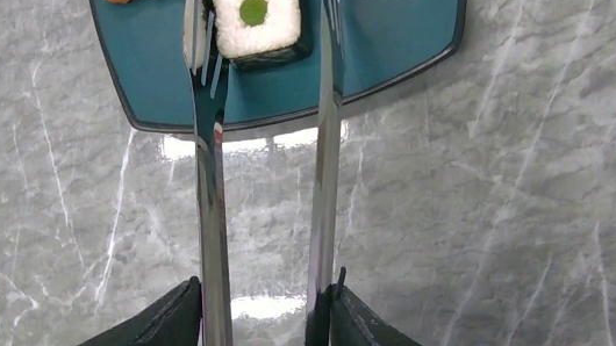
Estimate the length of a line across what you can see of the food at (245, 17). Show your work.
Physical span: about 3.9 cm
Edge pixels: (217, 23), (299, 8)
Span in the image = sqrt((299 - 217)^2 + (23 - 8)^2) = 83 px
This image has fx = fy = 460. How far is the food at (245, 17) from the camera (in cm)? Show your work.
Distance = focal length * physical span / span in the image = 460 * 3.9 / 83 = 21.6 cm
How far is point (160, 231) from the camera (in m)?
0.27
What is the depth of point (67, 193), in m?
0.28
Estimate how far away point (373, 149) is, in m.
0.24
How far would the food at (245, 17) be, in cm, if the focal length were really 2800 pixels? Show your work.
Distance = focal length * physical span / span in the image = 2800 * 3.9 / 83 = 131.6 cm
